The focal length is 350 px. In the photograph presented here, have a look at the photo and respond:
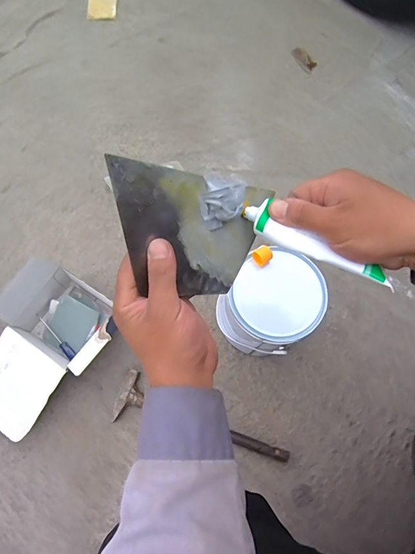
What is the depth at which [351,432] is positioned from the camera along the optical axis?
639 millimetres

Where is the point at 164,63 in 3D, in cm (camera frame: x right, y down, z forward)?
(-10.9, -53.4, 90.0)

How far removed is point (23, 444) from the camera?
60.7 centimetres

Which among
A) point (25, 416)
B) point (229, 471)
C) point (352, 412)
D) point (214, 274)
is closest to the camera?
point (229, 471)

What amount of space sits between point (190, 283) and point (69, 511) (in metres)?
0.51

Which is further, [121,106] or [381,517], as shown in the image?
[121,106]

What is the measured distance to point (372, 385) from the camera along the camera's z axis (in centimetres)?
66.9

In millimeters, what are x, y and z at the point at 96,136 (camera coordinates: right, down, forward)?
(-261, -330, 839)

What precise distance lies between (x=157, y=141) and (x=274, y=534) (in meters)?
0.78

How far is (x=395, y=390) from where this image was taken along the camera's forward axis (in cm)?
66.9

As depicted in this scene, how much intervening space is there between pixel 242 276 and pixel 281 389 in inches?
9.78

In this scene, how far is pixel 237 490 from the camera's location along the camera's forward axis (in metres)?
0.28

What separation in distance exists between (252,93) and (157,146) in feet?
0.91

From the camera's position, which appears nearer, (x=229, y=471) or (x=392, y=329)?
(x=229, y=471)

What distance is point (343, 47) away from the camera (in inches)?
37.16

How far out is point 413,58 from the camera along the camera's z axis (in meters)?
0.94

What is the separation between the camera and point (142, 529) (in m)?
0.24

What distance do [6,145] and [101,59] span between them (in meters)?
0.33

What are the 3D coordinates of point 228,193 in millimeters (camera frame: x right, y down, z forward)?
(18, -71, 304)

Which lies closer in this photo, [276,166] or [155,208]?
[155,208]

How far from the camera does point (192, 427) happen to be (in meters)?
0.27

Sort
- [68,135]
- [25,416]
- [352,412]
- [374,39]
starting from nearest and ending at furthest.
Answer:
[25,416], [352,412], [68,135], [374,39]

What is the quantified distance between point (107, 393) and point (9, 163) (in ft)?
1.80
